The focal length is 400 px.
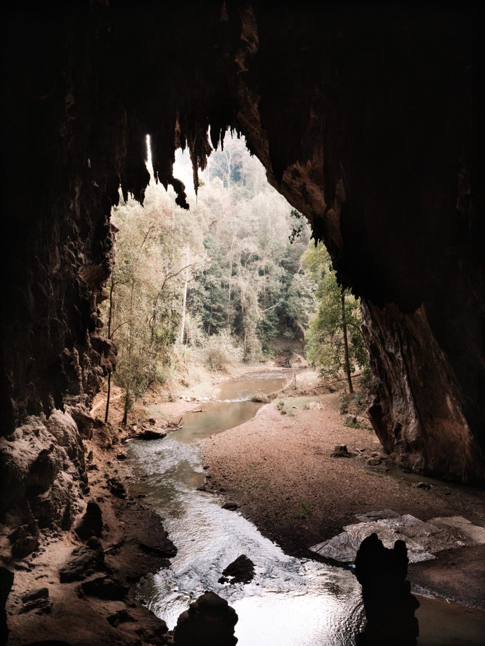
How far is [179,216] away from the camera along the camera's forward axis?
74.5 feet

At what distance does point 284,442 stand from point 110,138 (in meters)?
10.8

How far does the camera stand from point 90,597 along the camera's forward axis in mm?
5543

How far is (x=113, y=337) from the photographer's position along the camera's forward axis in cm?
1555

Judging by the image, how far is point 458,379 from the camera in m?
8.16

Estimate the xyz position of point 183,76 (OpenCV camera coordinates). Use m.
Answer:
(-1.27, -5.36, 8.59)

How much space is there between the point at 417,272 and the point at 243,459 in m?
7.51

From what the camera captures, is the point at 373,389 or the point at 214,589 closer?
the point at 214,589

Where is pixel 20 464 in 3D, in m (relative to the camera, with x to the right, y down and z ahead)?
(-3.56, 2.28, 6.36)

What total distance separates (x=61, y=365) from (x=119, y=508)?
3.77 metres

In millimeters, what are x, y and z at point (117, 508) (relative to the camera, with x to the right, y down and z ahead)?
(-2831, 4196, 8953)

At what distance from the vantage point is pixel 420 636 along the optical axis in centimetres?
509

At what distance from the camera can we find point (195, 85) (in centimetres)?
870

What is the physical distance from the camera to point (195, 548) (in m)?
7.66

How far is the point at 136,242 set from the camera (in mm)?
17078

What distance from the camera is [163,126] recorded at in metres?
8.60

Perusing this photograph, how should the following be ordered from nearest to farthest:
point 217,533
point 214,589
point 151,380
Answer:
point 214,589
point 217,533
point 151,380

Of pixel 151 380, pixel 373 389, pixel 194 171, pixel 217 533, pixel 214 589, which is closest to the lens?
pixel 214 589

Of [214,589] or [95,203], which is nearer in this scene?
[214,589]

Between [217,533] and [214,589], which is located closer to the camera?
[214,589]

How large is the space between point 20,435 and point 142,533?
3.15 meters

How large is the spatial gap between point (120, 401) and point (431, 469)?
12.1 metres

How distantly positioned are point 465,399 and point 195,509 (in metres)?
6.45
